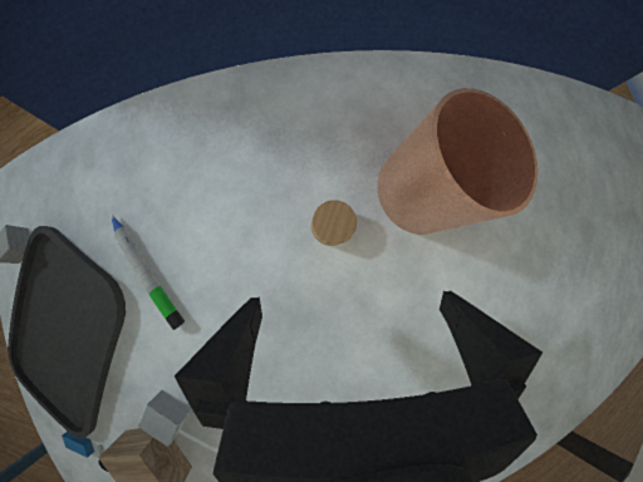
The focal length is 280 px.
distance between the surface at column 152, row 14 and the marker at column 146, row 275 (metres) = 0.33
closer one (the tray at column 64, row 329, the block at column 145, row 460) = block
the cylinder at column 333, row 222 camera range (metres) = 0.21
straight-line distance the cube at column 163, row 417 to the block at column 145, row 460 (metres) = 0.05
